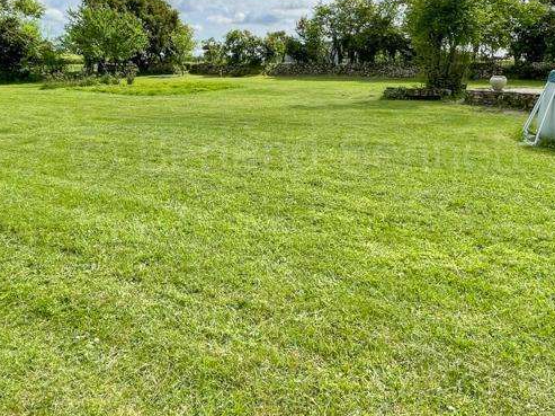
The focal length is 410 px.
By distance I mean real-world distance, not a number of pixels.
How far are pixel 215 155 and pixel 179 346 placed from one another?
4356 millimetres

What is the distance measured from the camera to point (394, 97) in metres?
15.0

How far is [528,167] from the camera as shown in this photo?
17.5 ft

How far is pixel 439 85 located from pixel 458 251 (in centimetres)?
1363

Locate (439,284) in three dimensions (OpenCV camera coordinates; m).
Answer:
(1.08, 0.49, 2.71)

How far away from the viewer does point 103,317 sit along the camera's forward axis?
8.27 ft

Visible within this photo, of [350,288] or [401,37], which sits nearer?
[350,288]

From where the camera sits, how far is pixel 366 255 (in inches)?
123

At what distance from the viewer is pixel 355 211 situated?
3945 millimetres

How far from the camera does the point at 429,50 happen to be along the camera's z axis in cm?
1451

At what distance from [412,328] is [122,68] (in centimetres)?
3097

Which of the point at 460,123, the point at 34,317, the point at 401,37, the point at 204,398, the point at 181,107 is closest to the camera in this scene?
the point at 204,398

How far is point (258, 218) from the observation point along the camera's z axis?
12.7ft

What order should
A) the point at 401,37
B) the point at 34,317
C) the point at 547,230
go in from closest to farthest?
the point at 34,317 → the point at 547,230 → the point at 401,37

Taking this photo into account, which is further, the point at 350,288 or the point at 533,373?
the point at 350,288

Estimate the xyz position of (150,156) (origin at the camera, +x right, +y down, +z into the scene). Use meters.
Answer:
(-1.93, -0.83, 6.28)

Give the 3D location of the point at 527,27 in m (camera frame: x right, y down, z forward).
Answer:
(15.94, -11.48, 23.88)

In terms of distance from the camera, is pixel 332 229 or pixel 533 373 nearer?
pixel 533 373

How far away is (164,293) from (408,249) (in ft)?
5.92

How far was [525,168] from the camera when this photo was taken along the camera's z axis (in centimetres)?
529

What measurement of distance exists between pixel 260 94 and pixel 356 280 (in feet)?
51.5

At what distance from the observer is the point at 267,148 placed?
6732 mm

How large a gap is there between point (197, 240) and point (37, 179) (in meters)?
2.86
